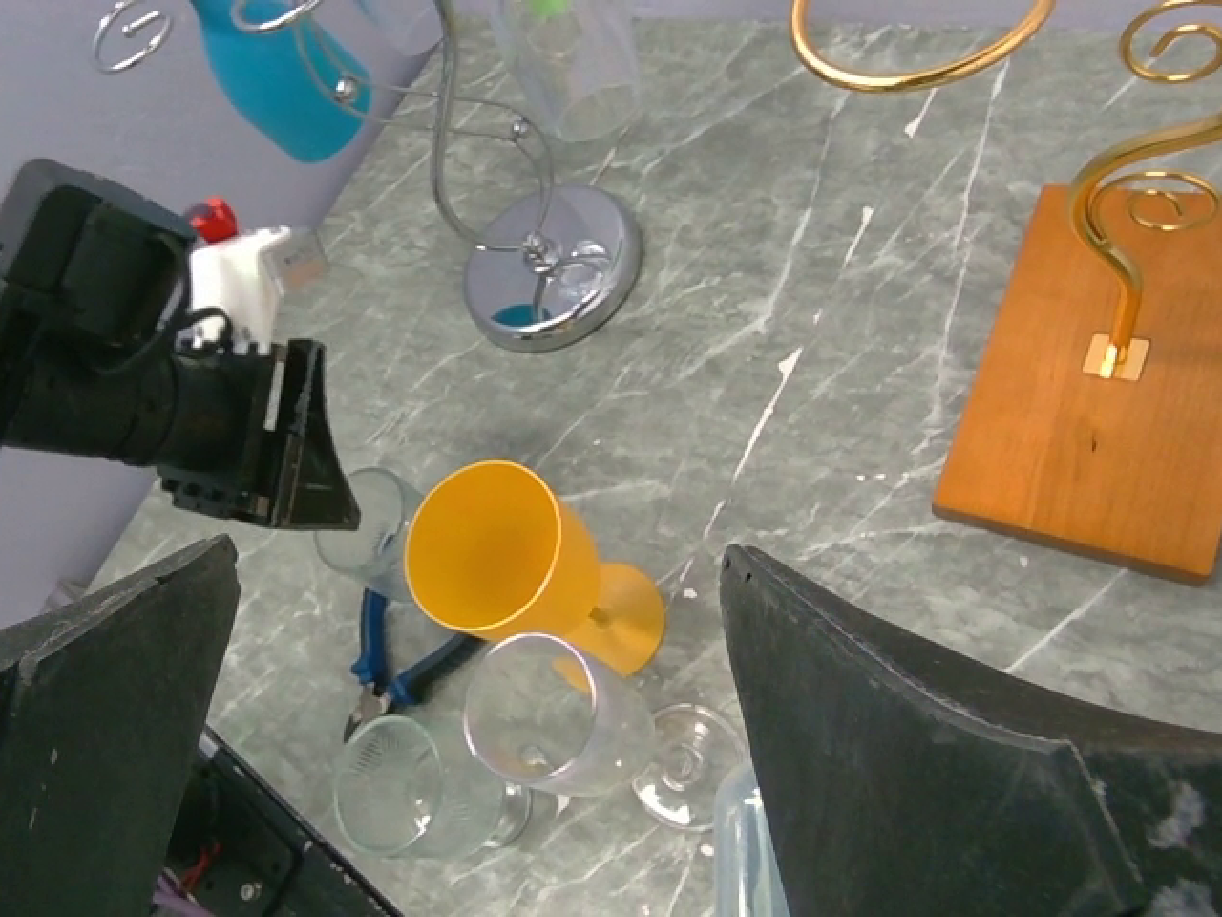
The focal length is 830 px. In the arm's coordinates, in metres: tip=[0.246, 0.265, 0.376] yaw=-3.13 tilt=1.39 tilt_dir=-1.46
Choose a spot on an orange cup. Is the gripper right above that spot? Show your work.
Orange cup: at (510, 577)
Spot straight below the gripper: (824, 784)
Gap right in the image ≈ -0.130 m
Gap up in the image ≈ 0.102 m
Image right, in the arm's axes = (cos(yaw), sin(yaw)) = (cos(-3.13), sin(-3.13)) = (-1.000, -0.012)
Image up, in the arm's axes = (-sin(yaw), cos(yaw)) = (0.012, -1.000)
Move = gap right · image right + gap up · image up = -0.130 · (-1.000, -0.012) + 0.102 · (0.012, -1.000) = (0.131, -0.100) m
Target = tip + move = (0.246, 0.265) + (0.131, -0.100) = (0.377, 0.165) m
Length of the move = √(0.131² + (-0.100)²) = 0.165 m
Lined up (within 0.02 m)? 0.165 ≥ 0.02, so no
